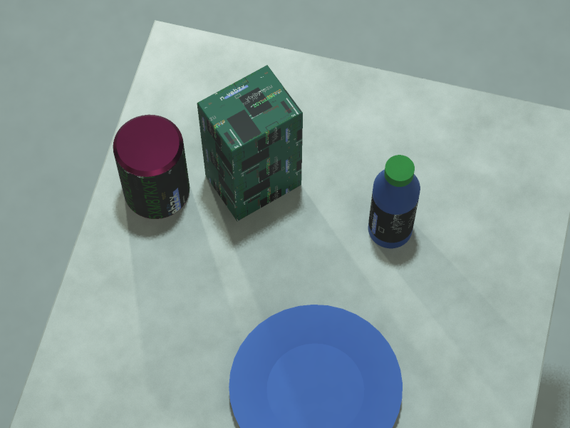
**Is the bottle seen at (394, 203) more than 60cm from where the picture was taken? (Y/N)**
Y

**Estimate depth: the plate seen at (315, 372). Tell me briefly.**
Looks like 141cm.

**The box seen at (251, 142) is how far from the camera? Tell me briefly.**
136cm, roughly.

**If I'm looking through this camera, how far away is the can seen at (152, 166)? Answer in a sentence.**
The can seen at (152, 166) sits about 140cm away.

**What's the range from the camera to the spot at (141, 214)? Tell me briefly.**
Close to 149cm.

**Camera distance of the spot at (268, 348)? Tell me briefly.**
Around 142cm.

